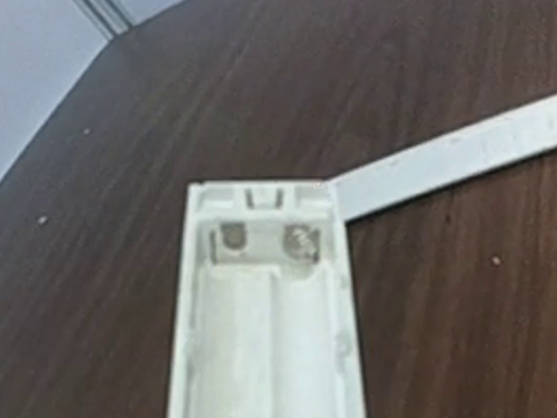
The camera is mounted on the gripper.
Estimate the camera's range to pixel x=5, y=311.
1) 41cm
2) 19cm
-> 1)
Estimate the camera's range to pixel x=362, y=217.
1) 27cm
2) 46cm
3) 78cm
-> 1)
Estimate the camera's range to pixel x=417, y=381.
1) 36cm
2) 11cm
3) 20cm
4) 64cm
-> 3)
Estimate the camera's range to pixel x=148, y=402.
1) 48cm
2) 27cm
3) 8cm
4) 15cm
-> 2)
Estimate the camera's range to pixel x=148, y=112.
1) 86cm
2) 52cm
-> 2)
